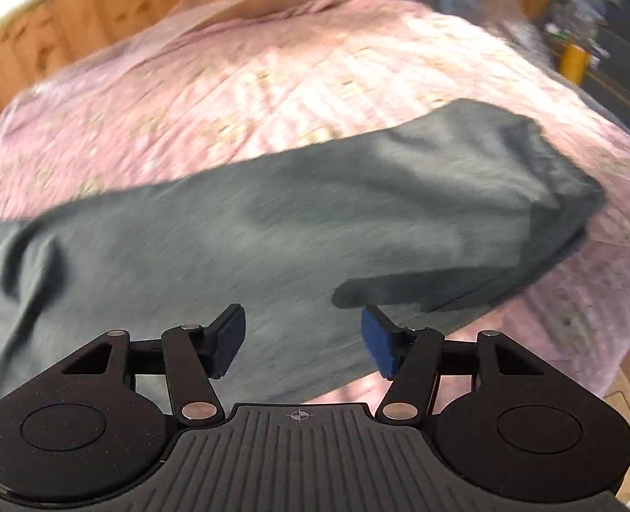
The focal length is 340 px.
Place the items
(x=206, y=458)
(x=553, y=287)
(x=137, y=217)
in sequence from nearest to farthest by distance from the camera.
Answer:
(x=206, y=458) → (x=553, y=287) → (x=137, y=217)

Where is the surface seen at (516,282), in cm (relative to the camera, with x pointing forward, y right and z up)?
(23.3, 15.9, -2.2)

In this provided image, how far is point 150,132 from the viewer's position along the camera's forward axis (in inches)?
14.50

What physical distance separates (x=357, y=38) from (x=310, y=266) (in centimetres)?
47.0

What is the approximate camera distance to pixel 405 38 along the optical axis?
507mm

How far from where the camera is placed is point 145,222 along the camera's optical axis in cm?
28.5

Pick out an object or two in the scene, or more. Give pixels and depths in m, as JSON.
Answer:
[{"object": "long grey leg", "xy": [296, 213], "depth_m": 0.282}, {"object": "quilt", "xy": [274, 76], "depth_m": 0.429}]

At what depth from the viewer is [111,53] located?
0.459m

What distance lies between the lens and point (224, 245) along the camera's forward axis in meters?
0.265

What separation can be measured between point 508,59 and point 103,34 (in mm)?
747

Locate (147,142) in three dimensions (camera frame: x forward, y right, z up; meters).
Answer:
(0.357, -0.201, 0.135)

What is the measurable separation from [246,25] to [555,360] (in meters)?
0.732

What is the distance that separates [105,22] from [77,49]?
0.245 feet

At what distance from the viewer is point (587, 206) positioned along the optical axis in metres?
0.273

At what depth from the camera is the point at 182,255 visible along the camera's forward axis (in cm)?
26.2

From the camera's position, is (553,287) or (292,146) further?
(292,146)

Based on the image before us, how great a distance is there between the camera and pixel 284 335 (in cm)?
22.2

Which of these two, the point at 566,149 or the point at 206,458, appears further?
the point at 566,149
